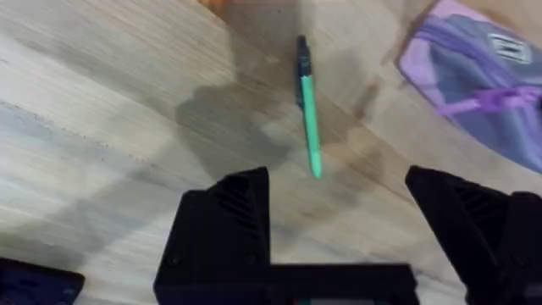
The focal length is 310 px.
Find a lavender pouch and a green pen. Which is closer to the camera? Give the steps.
Lavender pouch: at (471, 64), depth: about 23.7 cm
Green pen: at (306, 94), depth: about 27.6 cm
Compare the depths: 23.7 < 27.6
Answer: lavender pouch
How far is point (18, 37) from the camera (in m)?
0.208
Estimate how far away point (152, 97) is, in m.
0.250
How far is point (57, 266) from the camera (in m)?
0.305
